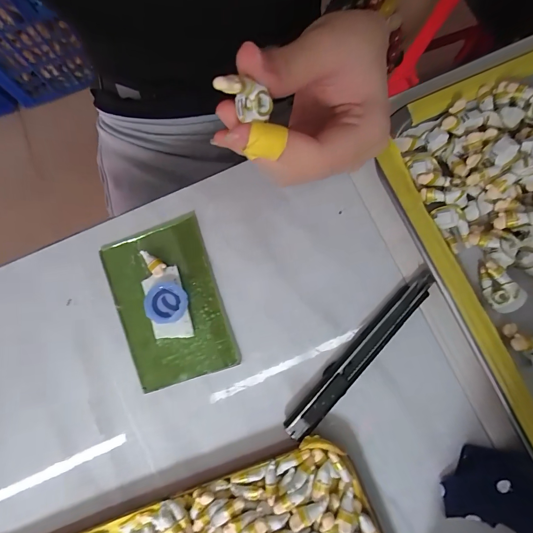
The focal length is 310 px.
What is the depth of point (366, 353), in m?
0.194
